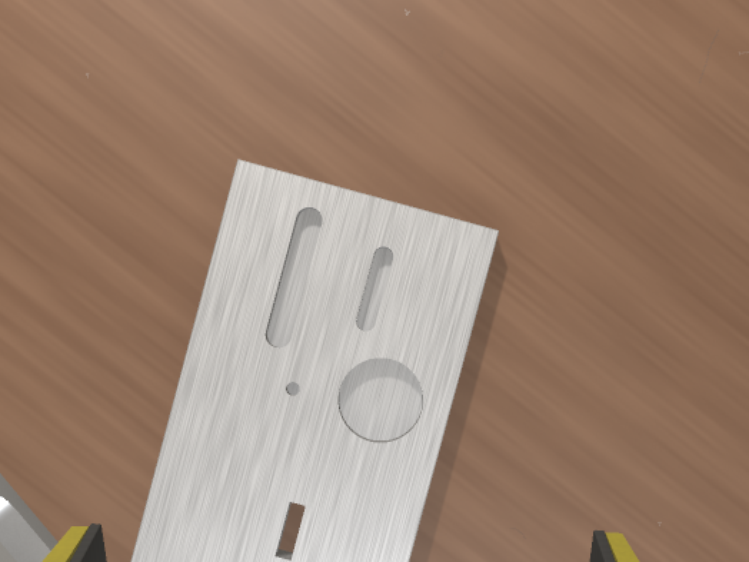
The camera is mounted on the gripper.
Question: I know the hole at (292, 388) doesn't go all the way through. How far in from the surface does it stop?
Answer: 4 mm.

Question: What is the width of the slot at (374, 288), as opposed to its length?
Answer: 8 mm.

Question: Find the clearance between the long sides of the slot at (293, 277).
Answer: 10 mm.

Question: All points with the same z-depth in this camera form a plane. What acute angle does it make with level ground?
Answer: 3 degrees.

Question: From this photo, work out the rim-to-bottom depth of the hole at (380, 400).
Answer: 6 mm.

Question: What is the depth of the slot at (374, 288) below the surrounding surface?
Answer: 5 mm.

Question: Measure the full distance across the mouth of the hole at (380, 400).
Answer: 33 mm.

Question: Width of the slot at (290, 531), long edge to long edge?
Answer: 6 mm.

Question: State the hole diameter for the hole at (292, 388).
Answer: 5 mm.

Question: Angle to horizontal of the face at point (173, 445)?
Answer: 0 degrees.

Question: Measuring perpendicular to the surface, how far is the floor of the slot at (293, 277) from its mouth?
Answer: 5 mm.

